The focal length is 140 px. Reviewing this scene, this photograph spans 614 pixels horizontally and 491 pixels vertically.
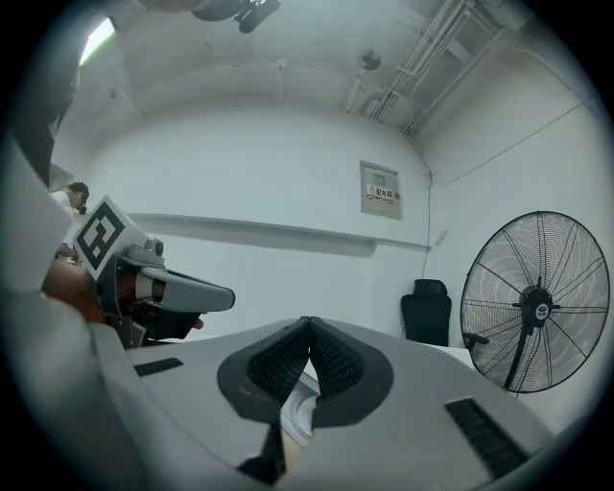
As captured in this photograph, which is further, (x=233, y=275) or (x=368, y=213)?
(x=368, y=213)

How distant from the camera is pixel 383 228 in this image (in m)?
1.147

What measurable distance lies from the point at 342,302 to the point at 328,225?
0.648m

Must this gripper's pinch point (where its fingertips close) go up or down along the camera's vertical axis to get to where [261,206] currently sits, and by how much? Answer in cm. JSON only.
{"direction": "up", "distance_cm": 34.5}

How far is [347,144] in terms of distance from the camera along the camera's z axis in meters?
1.231

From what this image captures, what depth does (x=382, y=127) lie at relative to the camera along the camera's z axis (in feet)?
4.509

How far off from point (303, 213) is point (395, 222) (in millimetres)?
823

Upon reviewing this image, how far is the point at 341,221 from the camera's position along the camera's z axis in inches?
43.16

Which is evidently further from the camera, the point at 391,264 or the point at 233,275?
the point at 391,264

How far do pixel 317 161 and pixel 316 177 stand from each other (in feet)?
0.567

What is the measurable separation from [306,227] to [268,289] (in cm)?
56.0

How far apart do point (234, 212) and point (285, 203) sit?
1.258 ft

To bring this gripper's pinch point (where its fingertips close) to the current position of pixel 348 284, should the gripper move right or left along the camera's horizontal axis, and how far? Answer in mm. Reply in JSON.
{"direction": "right", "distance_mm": 335}

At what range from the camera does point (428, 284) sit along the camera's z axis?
1.045 meters

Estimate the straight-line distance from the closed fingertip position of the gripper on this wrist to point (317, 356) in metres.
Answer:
0.035

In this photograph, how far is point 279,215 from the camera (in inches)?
40.58

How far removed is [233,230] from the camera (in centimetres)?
109.7

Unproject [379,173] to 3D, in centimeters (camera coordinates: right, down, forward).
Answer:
(69.3, -73.1, 127.9)

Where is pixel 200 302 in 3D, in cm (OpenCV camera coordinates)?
(-11.9, 6.2, 13.1)

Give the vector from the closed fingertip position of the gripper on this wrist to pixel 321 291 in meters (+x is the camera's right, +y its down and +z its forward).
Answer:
(0.103, 0.312, 1.039)

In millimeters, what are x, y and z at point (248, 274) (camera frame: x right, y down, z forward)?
(-478, 224, 1075)

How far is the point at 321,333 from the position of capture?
0.309 ft

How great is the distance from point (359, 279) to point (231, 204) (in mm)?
1197

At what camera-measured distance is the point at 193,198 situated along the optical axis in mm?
944

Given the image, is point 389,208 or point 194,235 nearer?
point 194,235
